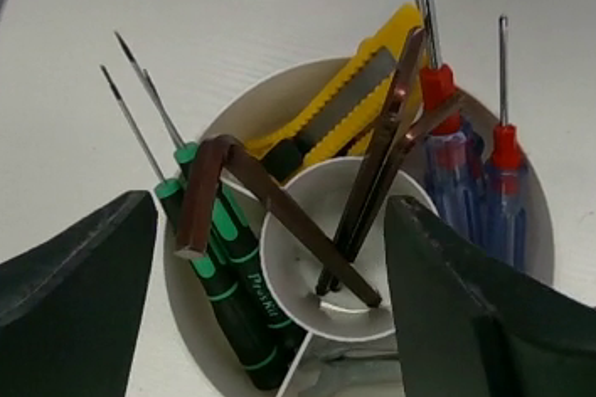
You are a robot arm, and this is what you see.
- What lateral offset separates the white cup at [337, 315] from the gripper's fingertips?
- right by 21 mm
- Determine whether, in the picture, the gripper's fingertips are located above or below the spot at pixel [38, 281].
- above
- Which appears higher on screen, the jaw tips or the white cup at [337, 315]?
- the jaw tips
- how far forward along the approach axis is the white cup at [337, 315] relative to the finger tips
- 13 mm
